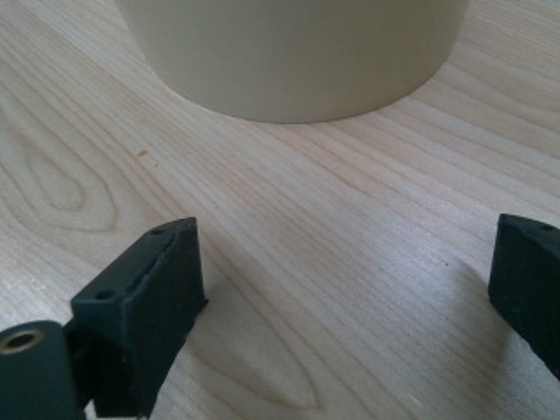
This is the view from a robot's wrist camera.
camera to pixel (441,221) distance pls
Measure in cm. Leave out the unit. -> 11
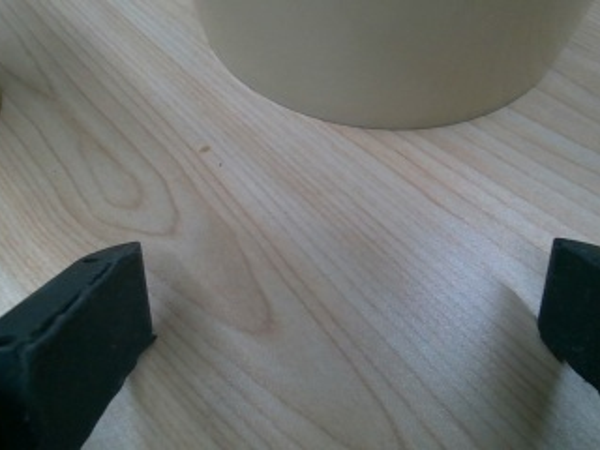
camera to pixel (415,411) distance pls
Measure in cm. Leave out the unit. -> 9
